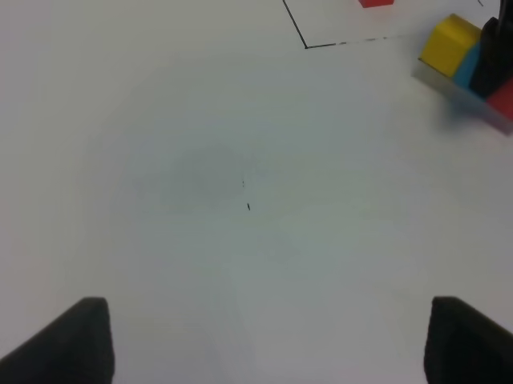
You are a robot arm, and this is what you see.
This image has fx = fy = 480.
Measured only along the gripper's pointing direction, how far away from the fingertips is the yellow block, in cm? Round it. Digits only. 36
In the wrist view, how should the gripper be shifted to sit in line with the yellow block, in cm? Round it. 17 right; 3 up
